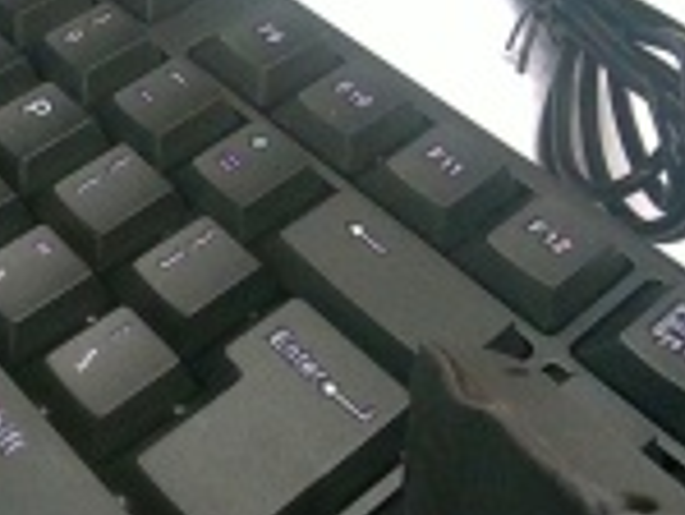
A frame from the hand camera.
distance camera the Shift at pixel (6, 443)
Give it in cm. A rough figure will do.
12
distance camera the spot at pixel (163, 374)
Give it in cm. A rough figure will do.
13
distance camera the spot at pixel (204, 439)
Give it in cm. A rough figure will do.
12
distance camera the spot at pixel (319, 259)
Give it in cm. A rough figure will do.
14
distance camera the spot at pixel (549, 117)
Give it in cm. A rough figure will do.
20
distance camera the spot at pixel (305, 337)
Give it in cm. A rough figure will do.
13
